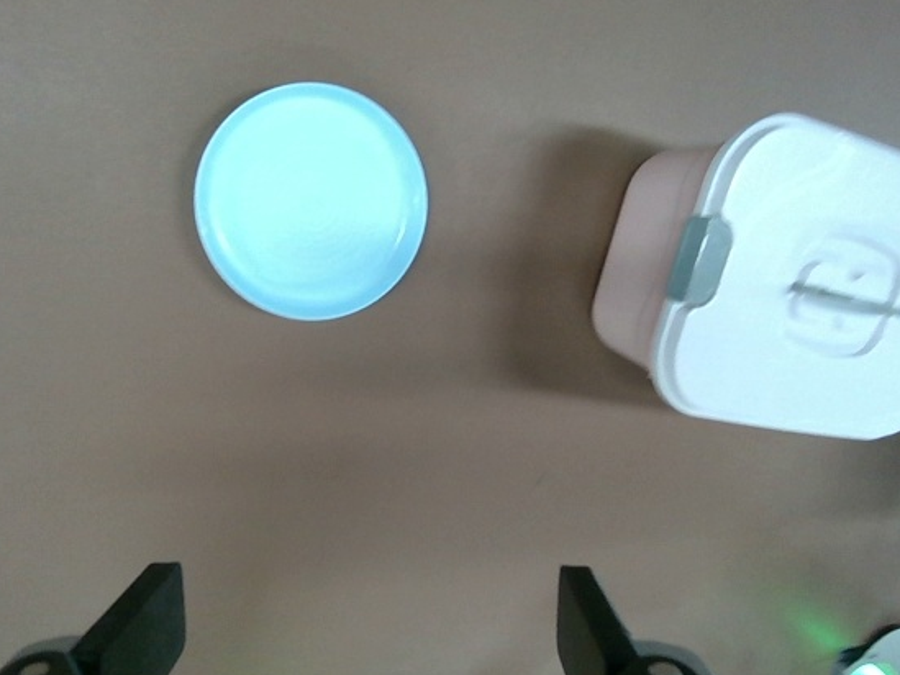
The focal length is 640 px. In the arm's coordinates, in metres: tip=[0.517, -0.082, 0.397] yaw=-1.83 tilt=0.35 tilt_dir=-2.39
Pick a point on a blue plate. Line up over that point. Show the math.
Blue plate: pixel (312, 182)
Where the gripper would land: (253, 314)
Gap right in the picture ≈ 0.055 m
Gap up in the picture ≈ 0.107 m
Picture right, in the arm's axes = (cos(yaw), sin(yaw)) = (cos(-1.83), sin(-1.83)) = (-0.256, -0.967)
Picture up, in the arm's axes = (-sin(yaw), cos(yaw)) = (0.967, -0.256)
Move = gap right × picture right + gap up × picture up = 0.055 × (-0.256, -0.967) + 0.107 × (0.967, -0.256) = (0.089, -0.081) m
Target = tip + move = (0.517, -0.082) + (0.089, -0.081) = (0.606, -0.163) m
Distance to move = √(0.089² + (-0.081)²) = 0.120 m
Lined up before moving (within 0.02 m)? 0.120 ≥ 0.02, so no
